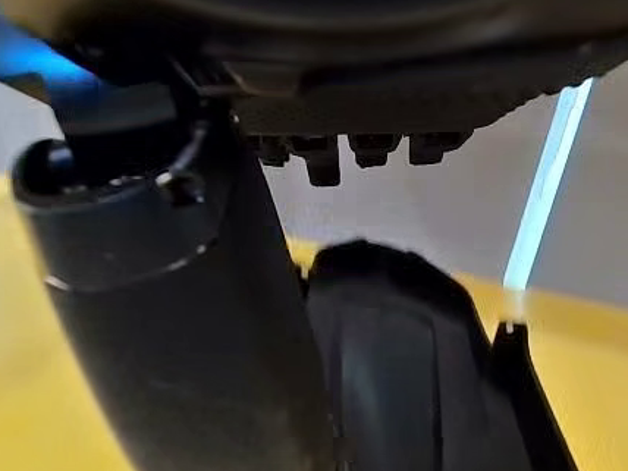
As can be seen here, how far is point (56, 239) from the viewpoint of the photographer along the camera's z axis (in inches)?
2.24

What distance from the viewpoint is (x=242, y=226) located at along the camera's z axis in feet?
0.213

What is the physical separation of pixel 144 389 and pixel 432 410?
141mm

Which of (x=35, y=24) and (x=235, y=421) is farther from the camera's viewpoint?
(x=235, y=421)

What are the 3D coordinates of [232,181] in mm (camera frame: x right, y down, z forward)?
(-11, -7, 61)

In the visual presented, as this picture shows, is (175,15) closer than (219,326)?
Yes

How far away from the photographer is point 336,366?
19.1cm

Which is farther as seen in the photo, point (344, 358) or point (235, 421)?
point (344, 358)

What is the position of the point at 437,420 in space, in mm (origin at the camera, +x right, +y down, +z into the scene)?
(50, 74, 174)

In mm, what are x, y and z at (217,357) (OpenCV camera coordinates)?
(-15, 19, 70)

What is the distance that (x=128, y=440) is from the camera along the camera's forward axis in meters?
0.073

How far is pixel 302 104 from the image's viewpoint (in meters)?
0.063

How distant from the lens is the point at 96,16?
4.5 cm

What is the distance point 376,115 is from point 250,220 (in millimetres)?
25

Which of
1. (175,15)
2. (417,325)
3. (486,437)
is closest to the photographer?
(175,15)

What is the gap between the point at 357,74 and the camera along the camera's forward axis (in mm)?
55

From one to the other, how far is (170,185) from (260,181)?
0.015m

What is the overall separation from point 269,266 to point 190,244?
15 mm

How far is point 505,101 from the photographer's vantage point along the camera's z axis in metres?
0.061

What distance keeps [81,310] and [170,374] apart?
1.6 centimetres

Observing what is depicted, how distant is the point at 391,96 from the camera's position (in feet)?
0.201

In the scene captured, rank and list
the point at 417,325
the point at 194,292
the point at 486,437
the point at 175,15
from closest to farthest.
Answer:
the point at 175,15
the point at 194,292
the point at 486,437
the point at 417,325

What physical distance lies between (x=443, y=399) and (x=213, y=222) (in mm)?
159
